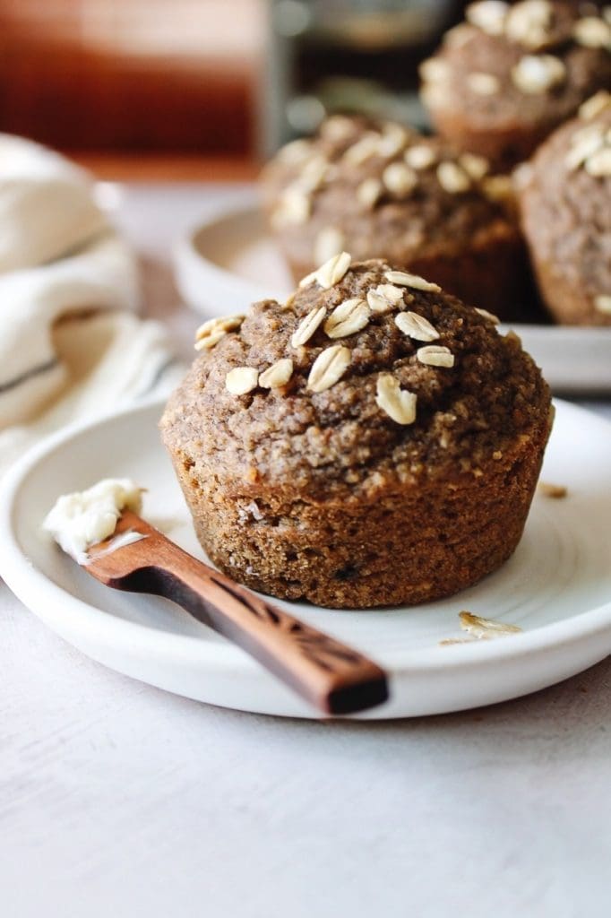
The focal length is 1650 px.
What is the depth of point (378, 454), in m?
0.31
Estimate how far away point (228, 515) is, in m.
0.32
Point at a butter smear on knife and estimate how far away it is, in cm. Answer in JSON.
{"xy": [91, 515], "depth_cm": 33.5}
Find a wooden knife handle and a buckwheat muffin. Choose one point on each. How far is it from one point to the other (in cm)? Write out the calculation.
Wooden knife handle: at (258, 627), depth ≈ 27.8 cm
Buckwheat muffin: at (359, 440), depth ≈ 30.6 cm
Offset in the image plane ≈ 3.7 cm
Depth offset = 30.6 - 27.8 = 2.8 cm
Straight-line distance = √(offset in the image plane² + depth offset²) = √(3.7² + 2.8²) = 4.6 cm
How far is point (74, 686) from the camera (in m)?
0.31
